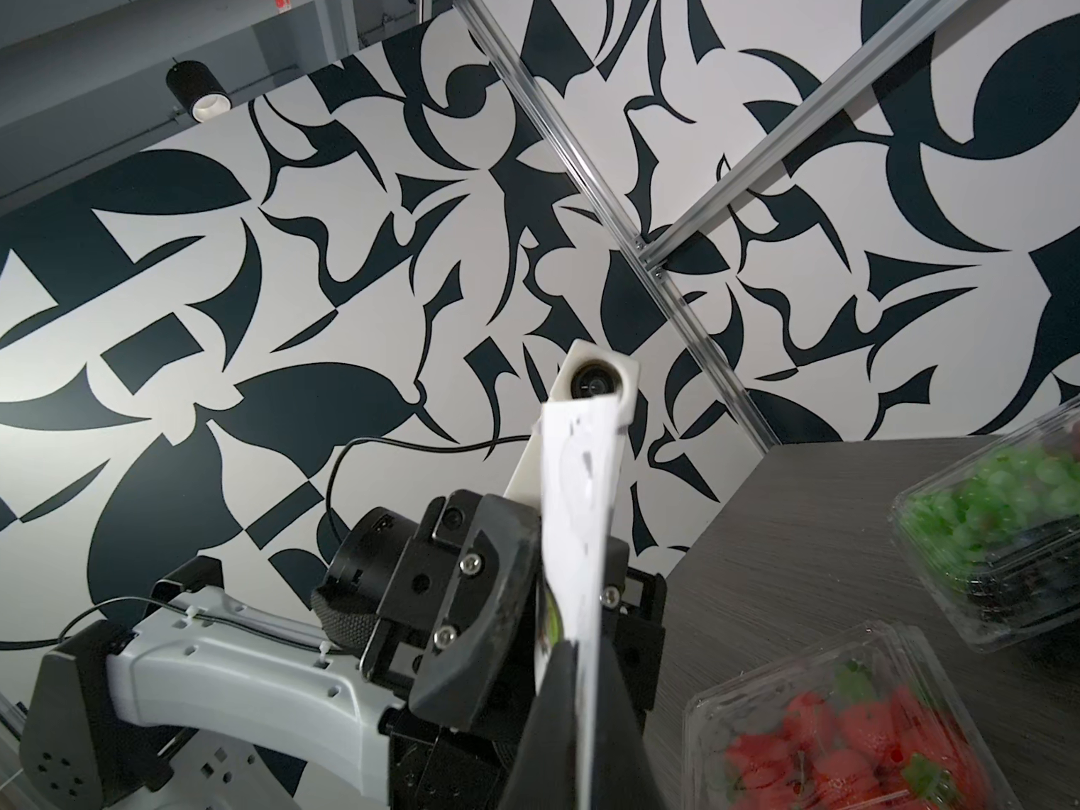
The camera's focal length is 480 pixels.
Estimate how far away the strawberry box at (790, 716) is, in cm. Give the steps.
Actual size ≈ 20.4 cm
Opposite edges: (686, 716), (968, 716)
Size in the image = 968 − 686 = 282 px
Depth = focal length × actual size / size in the image = 480 × 20.4 / 282 = 34.7 cm
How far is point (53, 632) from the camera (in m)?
0.55
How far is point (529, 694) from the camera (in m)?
0.14
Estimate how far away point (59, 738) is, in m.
0.27
